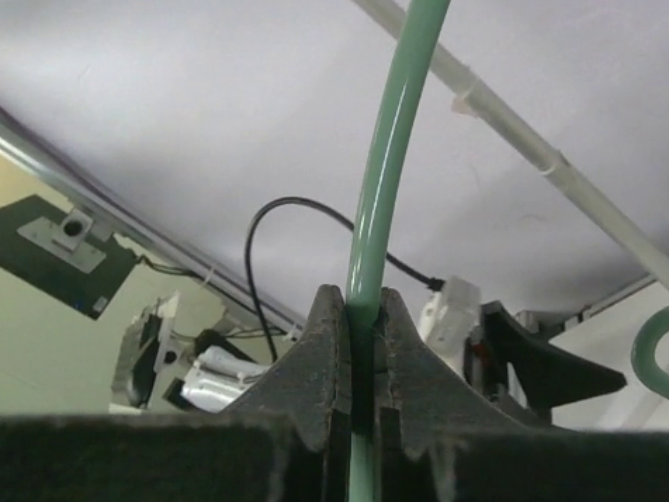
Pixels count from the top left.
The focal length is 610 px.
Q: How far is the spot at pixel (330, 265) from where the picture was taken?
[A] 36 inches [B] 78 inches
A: [A]
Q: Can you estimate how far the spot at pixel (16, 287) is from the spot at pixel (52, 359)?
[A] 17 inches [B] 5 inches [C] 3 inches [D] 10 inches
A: [D]
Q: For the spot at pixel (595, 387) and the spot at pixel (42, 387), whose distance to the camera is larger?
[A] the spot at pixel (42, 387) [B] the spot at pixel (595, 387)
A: [A]
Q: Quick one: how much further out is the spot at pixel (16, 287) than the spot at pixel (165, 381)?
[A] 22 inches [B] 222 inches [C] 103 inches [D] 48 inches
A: [A]
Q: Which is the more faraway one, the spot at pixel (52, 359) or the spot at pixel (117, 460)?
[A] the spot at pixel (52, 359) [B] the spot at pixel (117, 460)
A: [A]
